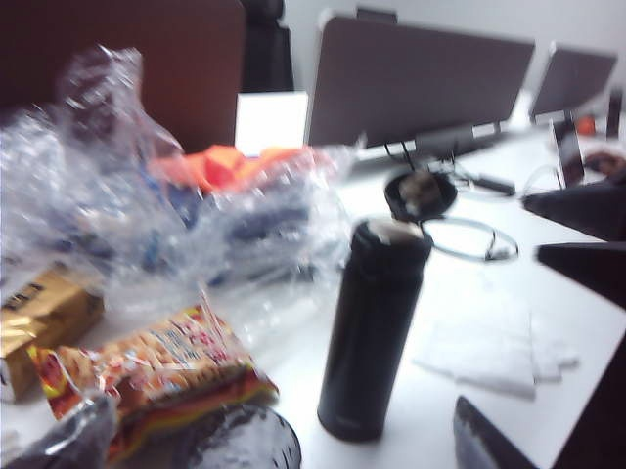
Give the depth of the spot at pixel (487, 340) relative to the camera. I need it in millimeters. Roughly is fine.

544 millimeters

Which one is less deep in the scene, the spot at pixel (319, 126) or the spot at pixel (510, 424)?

The spot at pixel (510, 424)

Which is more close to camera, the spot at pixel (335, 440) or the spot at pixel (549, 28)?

The spot at pixel (335, 440)

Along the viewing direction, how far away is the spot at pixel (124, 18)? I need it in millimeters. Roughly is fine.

613 millimeters

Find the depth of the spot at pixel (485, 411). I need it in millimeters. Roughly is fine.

454 millimeters

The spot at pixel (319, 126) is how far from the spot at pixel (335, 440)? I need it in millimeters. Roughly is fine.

758 millimeters

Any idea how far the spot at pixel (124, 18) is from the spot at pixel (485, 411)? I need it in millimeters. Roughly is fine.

667 millimeters

